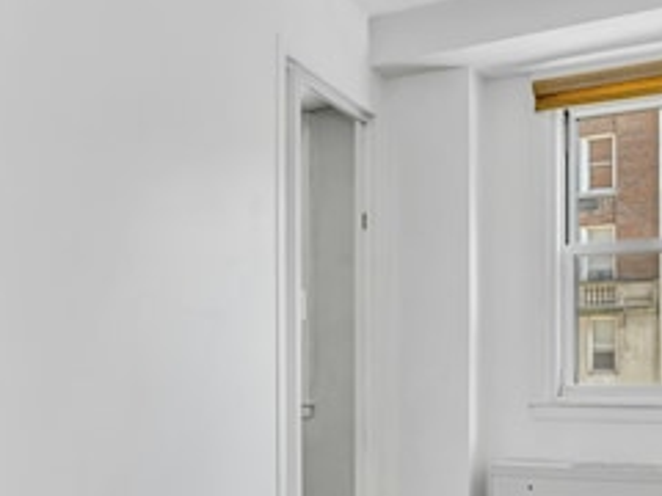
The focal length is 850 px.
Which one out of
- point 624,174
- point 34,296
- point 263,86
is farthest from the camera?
point 624,174

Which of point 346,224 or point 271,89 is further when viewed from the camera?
point 346,224

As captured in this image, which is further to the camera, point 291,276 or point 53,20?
point 291,276

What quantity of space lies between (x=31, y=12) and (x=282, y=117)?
1.16 m

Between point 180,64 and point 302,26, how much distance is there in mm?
817

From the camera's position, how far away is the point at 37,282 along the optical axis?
215 centimetres

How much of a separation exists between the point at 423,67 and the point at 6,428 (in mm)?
2590

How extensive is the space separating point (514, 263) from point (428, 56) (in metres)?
0.99

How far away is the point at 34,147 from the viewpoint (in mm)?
2199

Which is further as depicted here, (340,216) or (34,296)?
(340,216)

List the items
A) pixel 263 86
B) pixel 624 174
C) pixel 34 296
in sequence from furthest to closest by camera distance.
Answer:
pixel 624 174 > pixel 263 86 > pixel 34 296

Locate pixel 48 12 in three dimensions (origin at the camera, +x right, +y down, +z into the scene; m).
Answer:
(-0.69, -0.56, 2.29)

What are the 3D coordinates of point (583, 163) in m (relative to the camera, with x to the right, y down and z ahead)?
(1.18, -0.38, 3.97)

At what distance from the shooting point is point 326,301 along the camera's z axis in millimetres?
4452

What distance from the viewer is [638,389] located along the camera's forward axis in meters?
3.62

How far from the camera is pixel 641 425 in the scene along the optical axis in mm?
3552

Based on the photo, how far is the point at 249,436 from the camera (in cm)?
289

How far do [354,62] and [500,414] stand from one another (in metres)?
1.71

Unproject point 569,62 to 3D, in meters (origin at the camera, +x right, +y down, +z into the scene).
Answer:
(1.07, -0.81, 3.87)

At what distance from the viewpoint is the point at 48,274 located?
7.16 feet

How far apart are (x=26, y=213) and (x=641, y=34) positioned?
2570 millimetres

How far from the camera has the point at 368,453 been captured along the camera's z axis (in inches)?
149

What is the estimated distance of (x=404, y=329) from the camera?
3883 mm
